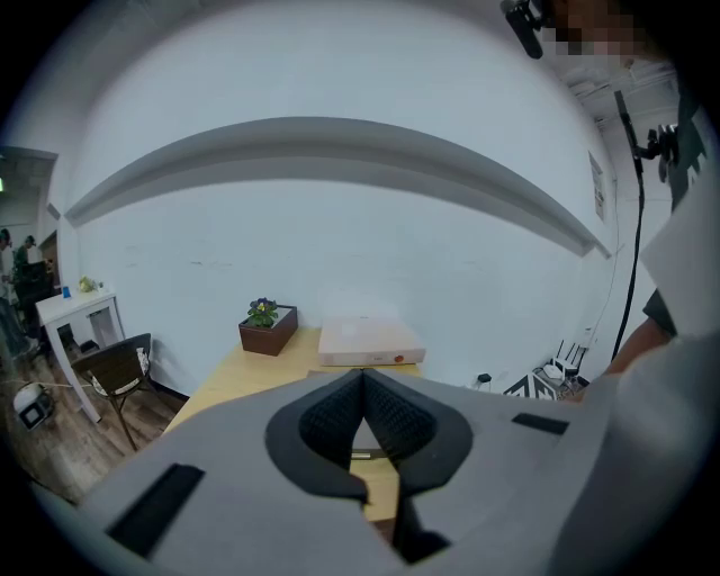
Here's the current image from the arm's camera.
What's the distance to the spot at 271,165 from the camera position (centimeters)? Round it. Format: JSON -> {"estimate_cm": 51}
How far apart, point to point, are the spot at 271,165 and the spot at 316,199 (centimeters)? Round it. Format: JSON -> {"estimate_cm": 23}
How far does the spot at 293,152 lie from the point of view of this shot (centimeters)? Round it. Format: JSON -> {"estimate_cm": 51}
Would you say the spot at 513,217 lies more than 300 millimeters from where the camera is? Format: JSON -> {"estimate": true}
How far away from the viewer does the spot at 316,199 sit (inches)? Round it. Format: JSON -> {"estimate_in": 22}
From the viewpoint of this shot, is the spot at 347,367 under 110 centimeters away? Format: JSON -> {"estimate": true}
